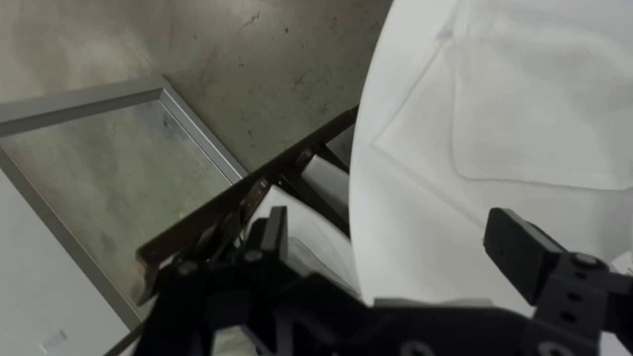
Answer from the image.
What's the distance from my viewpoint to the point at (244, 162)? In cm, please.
152.1 cm
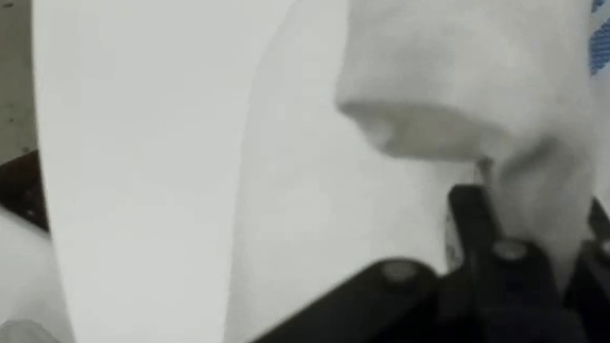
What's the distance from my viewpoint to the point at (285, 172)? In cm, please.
28.7 cm
